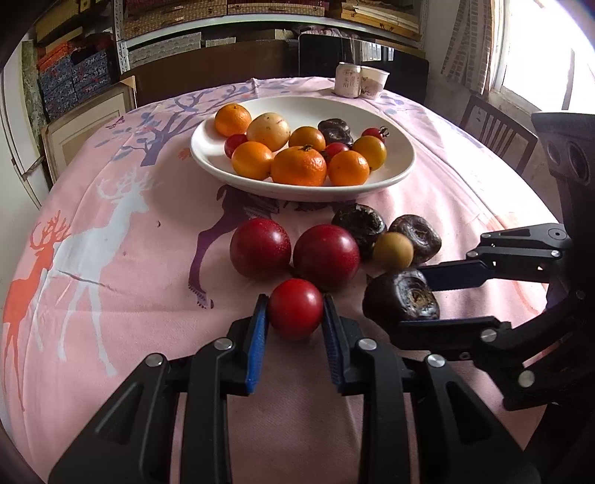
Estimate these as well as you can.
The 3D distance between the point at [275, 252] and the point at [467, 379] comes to 15 centimeters.
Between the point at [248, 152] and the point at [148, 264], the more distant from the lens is the point at [248, 152].
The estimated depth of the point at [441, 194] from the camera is 22 centimeters.
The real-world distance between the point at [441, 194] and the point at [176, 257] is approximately 28 centimeters.
